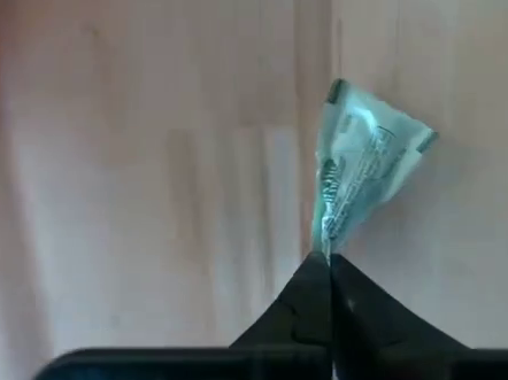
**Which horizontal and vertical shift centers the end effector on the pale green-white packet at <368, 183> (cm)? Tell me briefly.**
Approximately 0.9 cm right and 2.8 cm up.

